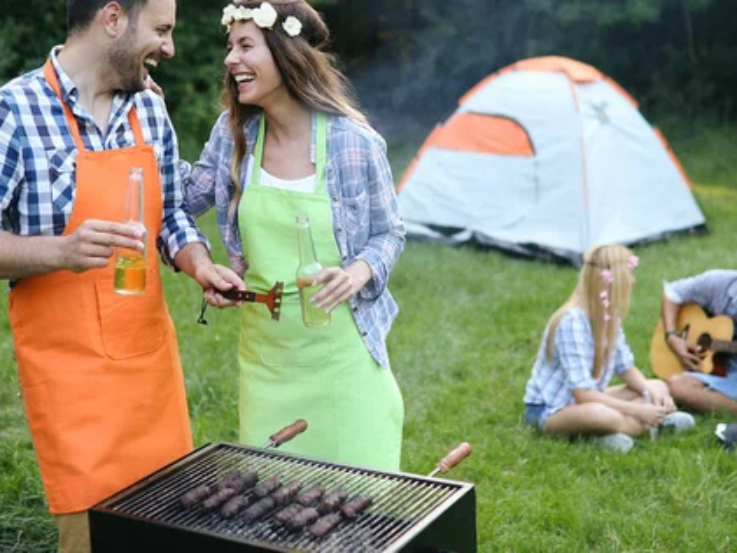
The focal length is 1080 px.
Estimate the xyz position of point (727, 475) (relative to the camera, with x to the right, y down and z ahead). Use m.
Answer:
(1.56, 0.86, 4.67)

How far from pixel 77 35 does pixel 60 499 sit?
1172 millimetres

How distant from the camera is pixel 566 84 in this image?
8737 millimetres

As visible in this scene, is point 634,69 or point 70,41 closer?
point 70,41

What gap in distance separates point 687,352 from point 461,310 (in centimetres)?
170

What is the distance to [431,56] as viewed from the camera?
45.9 feet

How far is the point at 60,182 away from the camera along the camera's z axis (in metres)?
2.68

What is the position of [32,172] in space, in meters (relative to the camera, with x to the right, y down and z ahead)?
(-0.82, -0.25, 2.65)

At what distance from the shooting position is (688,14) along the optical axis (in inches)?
573

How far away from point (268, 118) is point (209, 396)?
259cm

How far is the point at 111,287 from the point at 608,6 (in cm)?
1216

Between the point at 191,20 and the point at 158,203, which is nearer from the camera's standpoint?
the point at 158,203

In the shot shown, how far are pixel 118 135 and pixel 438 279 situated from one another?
5.07 meters

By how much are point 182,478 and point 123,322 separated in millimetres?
422

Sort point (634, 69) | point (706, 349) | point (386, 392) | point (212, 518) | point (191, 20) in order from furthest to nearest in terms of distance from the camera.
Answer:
1. point (634, 69)
2. point (191, 20)
3. point (706, 349)
4. point (386, 392)
5. point (212, 518)

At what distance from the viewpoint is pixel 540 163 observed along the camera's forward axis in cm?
857

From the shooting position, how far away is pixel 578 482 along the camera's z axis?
4590 mm

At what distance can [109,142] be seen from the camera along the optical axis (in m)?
2.78

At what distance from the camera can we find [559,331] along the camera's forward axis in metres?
5.09

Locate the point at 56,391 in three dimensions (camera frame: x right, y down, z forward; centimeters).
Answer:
(-77, 28, 270)

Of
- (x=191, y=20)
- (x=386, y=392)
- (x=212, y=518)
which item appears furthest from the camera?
(x=191, y=20)

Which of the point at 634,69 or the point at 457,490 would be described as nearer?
the point at 457,490

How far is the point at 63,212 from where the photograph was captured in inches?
106
